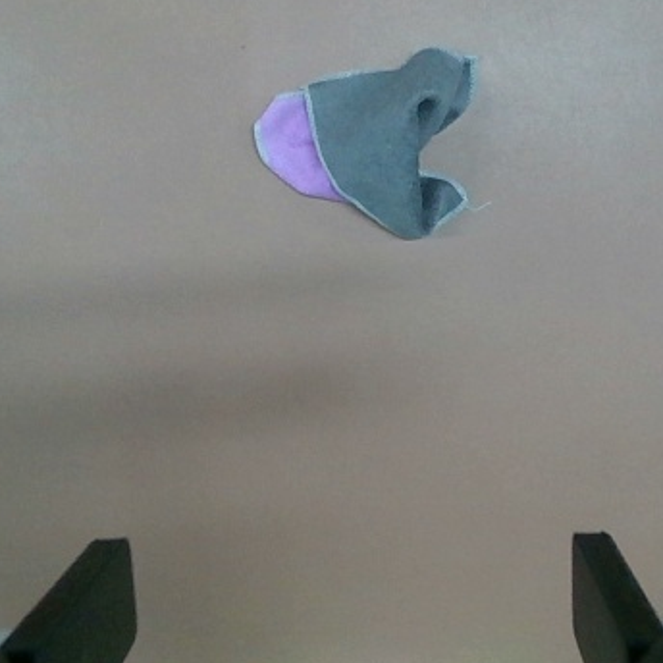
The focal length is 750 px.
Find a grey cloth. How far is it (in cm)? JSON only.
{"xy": [372, 118], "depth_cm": 61.5}
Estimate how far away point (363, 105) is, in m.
0.618
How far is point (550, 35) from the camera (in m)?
0.621
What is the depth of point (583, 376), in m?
0.665
